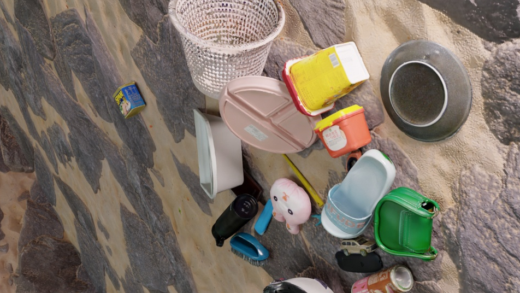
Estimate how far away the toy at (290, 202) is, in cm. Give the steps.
Edges: (290, 179), (290, 233)
Real span across the line of sight ≈ 12.9 cm
Apparent span = 233 − 179 = 54 px
Focal length ≈ 500 px
Distance from the camera = focal length × real span ÷ apparent span = 500 × 12.9 ÷ 54 = 119.4 cm
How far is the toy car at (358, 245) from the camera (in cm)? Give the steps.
Edges: (340, 246), (377, 246)
Real span across the line of sight ≈ 7.9 cm
Apparent span = 377 − 340 = 37 px
Distance from the camera = focal length × real span ÷ apparent span = 500 × 7.9 ÷ 37 = 106.8 cm
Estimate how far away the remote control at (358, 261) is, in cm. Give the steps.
Edges: (336, 261), (382, 263)
Real span across the line of sight ≈ 10.3 cm
Apparent span = √((382 − 336)² + (263 − 261)²) = 46 px
Distance from the camera = focal length × real span ÷ apparent span = 500 × 10.3 ÷ 46 = 112.0 cm
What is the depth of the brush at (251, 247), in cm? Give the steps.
Edges: (231, 237), (267, 259)
Real span across the line of sight ≈ 11.6 cm
Apparent span = √((267 − 231)² + (259 − 237)²) = 42 px
Distance from the camera = focal length × real span ÷ apparent span = 500 × 11.6 ÷ 42 = 138.1 cm
